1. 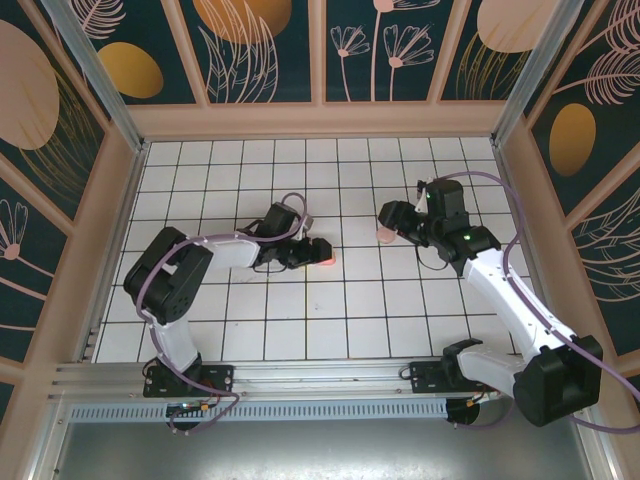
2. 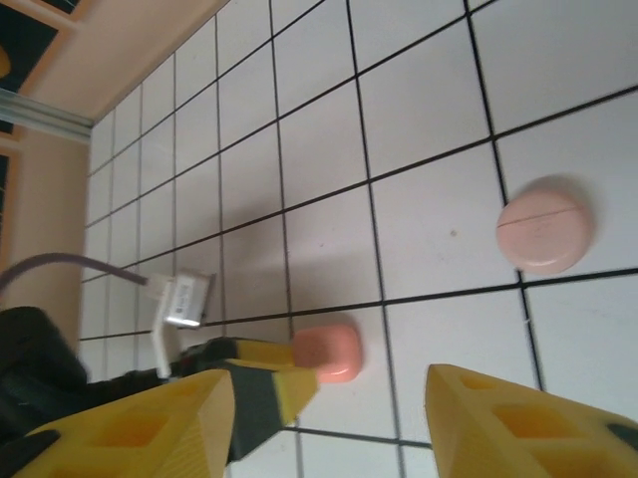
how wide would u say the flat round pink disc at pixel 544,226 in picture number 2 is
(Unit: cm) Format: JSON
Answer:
{"result_cm": 4.9}
